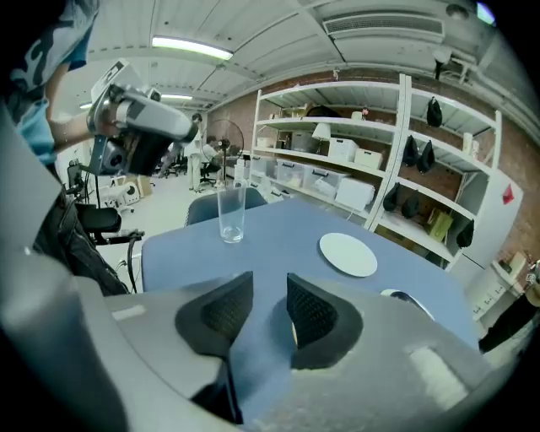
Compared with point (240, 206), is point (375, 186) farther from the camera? yes
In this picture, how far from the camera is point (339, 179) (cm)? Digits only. 114.6
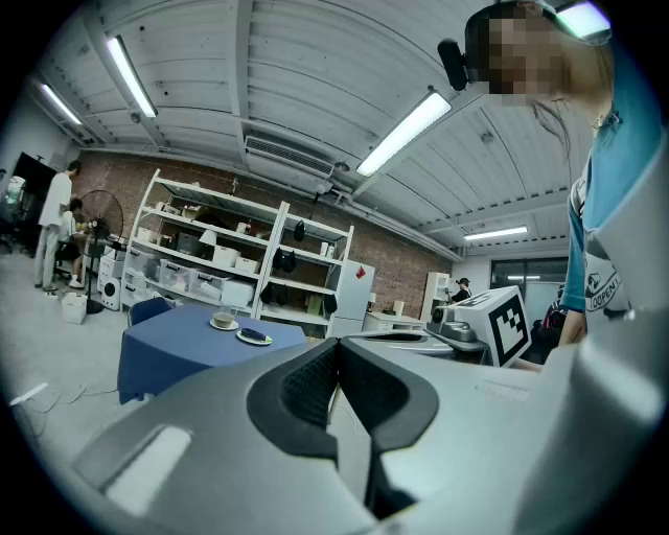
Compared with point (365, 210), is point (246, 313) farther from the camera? no
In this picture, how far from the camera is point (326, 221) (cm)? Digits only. 277.2
